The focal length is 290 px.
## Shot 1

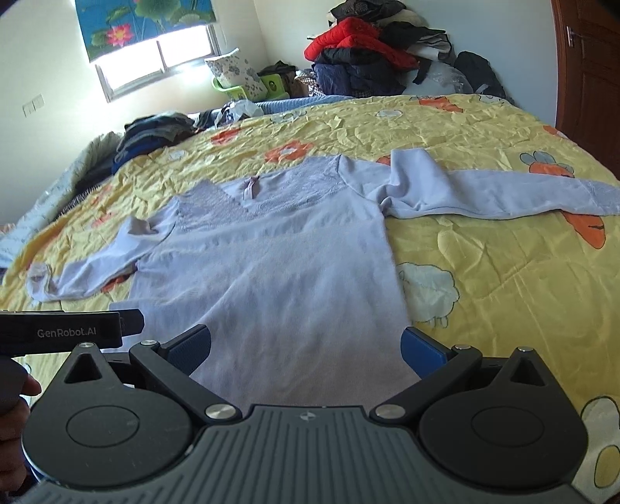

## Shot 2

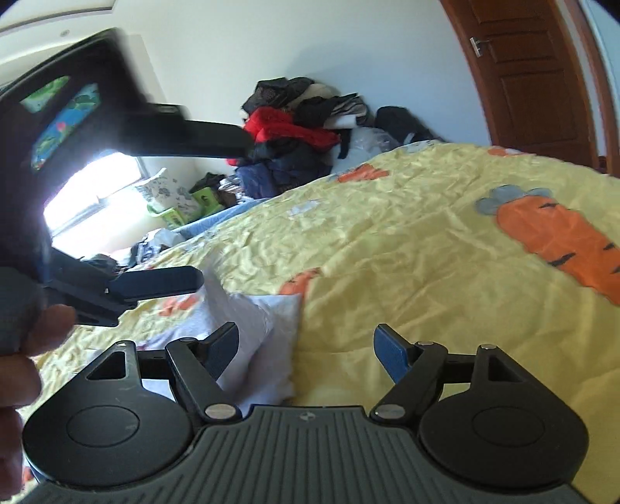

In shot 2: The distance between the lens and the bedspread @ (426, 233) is 28.1 cm.
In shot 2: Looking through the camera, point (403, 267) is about 24.9 cm away.
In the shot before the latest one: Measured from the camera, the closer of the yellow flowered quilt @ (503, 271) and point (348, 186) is the yellow flowered quilt @ (503, 271).
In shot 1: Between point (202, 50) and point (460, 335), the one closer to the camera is point (460, 335).
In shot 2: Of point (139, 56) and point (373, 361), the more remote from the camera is point (139, 56).
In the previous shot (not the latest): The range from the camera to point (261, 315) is 22.0 cm.
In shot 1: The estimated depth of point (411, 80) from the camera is 140.7 cm.
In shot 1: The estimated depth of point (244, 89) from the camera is 192.4 cm.
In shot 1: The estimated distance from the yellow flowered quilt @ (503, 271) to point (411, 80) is 168.8 cm.
